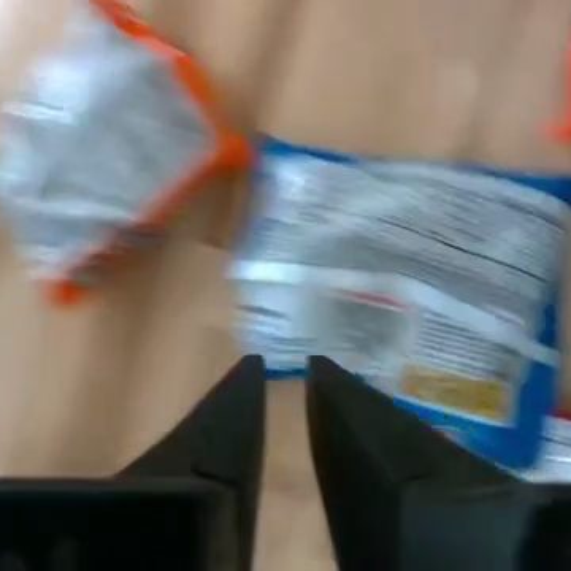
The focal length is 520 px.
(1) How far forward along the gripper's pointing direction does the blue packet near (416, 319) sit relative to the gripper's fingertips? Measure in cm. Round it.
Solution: 9 cm
